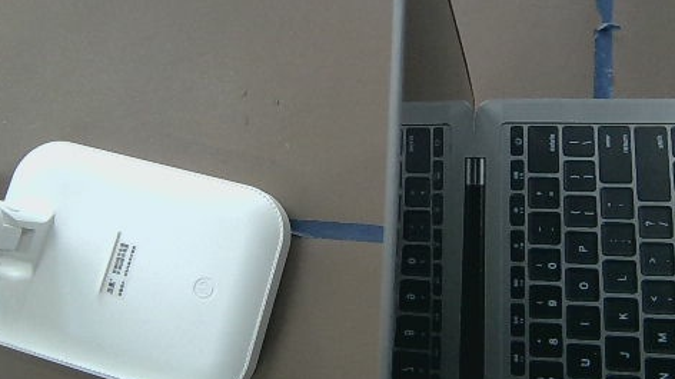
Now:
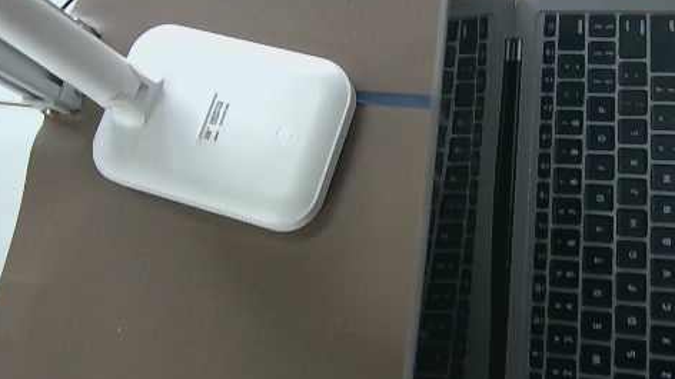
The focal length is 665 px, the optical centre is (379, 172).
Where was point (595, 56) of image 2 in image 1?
[572, 180]
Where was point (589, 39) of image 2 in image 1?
[564, 158]
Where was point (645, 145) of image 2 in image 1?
[635, 294]
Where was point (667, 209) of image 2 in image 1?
[664, 376]
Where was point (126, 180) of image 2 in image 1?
[15, 345]
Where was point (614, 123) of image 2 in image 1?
[597, 266]
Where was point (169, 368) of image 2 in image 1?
out of view
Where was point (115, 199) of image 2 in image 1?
[5, 360]
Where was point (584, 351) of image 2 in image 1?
out of view
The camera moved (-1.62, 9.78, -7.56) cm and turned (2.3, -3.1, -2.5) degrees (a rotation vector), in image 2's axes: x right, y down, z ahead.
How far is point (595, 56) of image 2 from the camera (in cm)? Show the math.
Match in image 1: (572, 180)
Lens distortion: small
Without the rotation = (572, 180) rotated by (-2.3, 3.1, 2.5) degrees = (611, 216)
Shift in y = 216 − 56 = 160 px
Pixels from centre = 216 − 172 = 44 px
Depth = (focal length × move down − pixels from centre × move ahead) ÷ shift = (665 × 9.78 − 44 × (-7.56)) ÷ 160 = (6503.7 − (-332.64)) ÷ 160 = 6836.34 ÷ 160 = 42.7 cm
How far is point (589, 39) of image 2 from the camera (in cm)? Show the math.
Match in image 1: (564, 158)
Lens distortion: small
Without the rotation = (564, 158) rotated by (-2.3, 3.1, 2.5) degrees = (603, 194)
Shift in y = 194 − 39 = 155 px
Pixels from centre = 194 − 172 = 22 px
Depth = (focal length × move down − pixels from centre × move ahead) ÷ shift = (665 × 9.78 − 22 × (-7.56)) ÷ 155 = (6503.7 − (-166.32)) ÷ 155 = 6670.02 ÷ 155 = 43.0 cm
